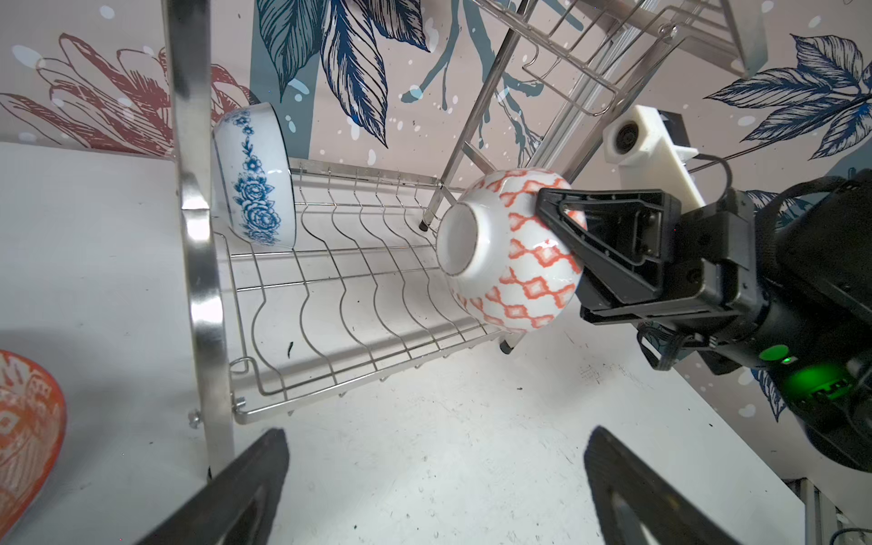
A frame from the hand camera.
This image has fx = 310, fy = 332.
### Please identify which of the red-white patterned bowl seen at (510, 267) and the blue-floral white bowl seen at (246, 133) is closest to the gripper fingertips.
The red-white patterned bowl is closer.

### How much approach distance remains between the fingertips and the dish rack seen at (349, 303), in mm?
228 millimetres or so.

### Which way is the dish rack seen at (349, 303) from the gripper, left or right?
My answer: left.

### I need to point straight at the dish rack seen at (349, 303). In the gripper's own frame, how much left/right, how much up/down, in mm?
Move the gripper 90 millimetres to the left and 101 millimetres down.

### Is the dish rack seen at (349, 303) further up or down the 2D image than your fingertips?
The dish rack seen at (349, 303) is further up in the 2D image.

